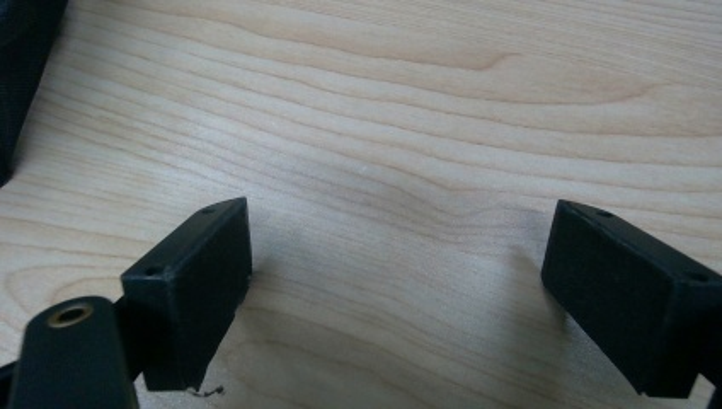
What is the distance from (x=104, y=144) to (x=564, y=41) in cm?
17.3

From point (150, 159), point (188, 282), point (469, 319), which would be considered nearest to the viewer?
point (188, 282)

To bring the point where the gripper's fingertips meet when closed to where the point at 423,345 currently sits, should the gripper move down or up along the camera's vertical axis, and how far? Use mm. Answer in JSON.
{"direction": "down", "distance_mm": 30}

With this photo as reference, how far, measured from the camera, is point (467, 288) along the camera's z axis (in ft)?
0.335

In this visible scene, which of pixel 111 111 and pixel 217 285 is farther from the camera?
pixel 111 111

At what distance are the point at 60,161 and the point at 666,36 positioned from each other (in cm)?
22.7

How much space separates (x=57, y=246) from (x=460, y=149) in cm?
12.6

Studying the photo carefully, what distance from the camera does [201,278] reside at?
68 mm

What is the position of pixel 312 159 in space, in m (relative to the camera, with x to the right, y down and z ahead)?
(-0.016, -0.014, 0.120)

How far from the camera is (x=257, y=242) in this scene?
10.8 centimetres

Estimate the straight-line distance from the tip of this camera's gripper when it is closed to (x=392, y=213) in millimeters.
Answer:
4

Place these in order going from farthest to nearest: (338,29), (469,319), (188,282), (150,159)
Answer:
1. (338,29)
2. (150,159)
3. (469,319)
4. (188,282)

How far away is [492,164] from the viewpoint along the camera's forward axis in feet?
0.392

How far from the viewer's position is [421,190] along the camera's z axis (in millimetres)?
115

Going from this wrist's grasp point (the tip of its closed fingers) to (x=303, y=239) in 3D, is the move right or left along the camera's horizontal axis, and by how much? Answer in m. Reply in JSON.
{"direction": "left", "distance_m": 0.025}

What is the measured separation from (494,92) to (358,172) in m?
0.059

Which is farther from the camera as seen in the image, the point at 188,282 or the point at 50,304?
the point at 50,304

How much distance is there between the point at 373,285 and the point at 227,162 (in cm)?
6.1

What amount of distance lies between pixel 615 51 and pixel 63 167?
0.202 metres

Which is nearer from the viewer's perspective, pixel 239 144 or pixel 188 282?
pixel 188 282

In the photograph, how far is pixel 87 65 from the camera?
5.51 inches

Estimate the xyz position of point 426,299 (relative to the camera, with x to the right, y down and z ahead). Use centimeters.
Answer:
(1.8, 2.6, 10.1)

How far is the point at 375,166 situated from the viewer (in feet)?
0.391

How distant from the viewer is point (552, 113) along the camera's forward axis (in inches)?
5.07

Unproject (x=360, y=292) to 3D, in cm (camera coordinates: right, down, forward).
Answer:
(0.0, 2.4, 10.1)

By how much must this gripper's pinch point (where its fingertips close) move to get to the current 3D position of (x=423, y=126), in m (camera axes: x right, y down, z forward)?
(0.013, -0.033, 0.014)

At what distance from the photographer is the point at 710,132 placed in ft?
0.411
